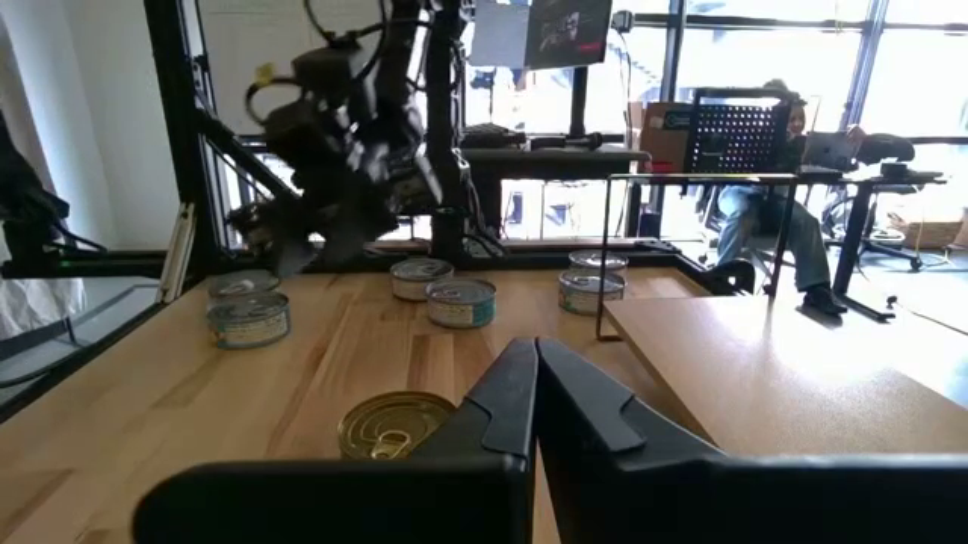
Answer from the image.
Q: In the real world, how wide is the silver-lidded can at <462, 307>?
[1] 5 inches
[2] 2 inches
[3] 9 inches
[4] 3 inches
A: [4] 3 inches
